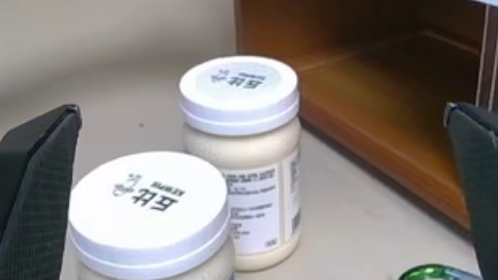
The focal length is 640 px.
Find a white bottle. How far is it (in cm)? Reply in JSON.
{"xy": [240, 102], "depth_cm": 26.6}
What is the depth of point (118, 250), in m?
0.19
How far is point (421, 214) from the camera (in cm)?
31.7
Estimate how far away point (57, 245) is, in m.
0.09
